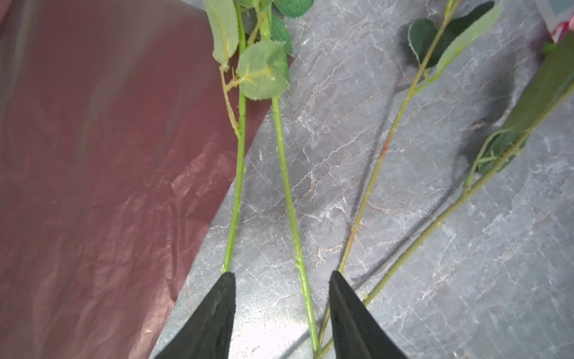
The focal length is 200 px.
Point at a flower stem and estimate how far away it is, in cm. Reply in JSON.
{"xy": [411, 92], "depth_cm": 15.1}
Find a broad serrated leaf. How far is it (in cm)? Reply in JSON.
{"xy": [262, 66], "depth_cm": 14.0}
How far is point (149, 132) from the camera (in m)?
0.17
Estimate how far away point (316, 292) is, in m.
0.16
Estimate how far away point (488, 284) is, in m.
0.15
